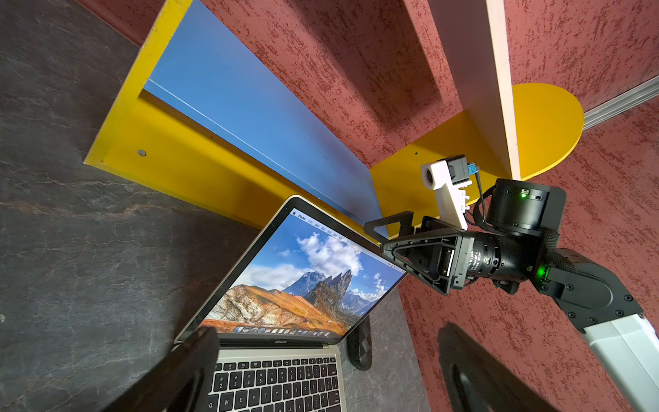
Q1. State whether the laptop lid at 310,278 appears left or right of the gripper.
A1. left

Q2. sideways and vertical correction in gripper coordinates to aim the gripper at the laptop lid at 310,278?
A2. left: 2.2cm, down: 12.4cm

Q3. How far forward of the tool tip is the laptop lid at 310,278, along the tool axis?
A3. 16.2cm

